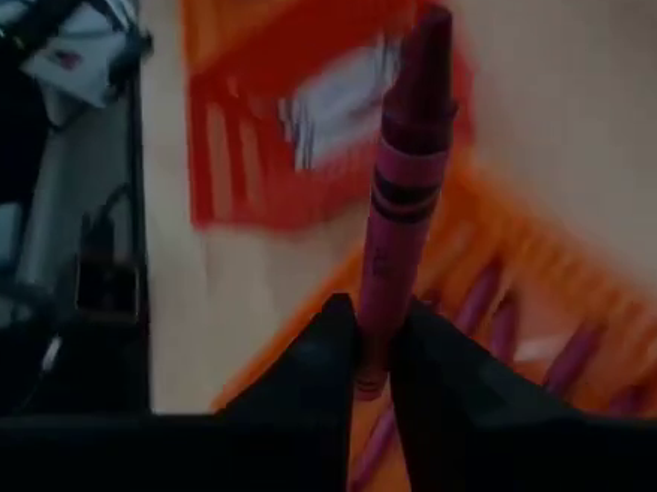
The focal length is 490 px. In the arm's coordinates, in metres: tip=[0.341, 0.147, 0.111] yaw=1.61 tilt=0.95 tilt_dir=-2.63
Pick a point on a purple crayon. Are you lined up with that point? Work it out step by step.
Purple crayon: at (404, 178)
Spot straight below the gripper: (504, 374)
Gap right in the picture: about 0.028 m, after correcting for the viewing angle (in raw pixels, the point is left of the landing spot)
Gap up in the picture: about 0.002 m
Picture right, in the arm's axes = (cos(yaw), sin(yaw)) = (cos(1.61), sin(1.61)) = (-0.039, 0.999)
Picture up, in the arm's axes = (-sin(yaw), cos(yaw)) = (-0.999, -0.039)
Move = gap right * picture right + gap up * picture up = 0.028 * (-0.039, 0.999) + 0.002 * (-0.999, -0.039) = (-0.003, 0.028) m
Goal = tip + move = (0.341, 0.147) + (-0.003, 0.028) = (0.338, 0.175) m
Distance to move = sqrt((-0.003)^2 + 0.028^2) = 0.028 m
Lined up (within 0.02 m)? 0.028 >= 0.02, so no
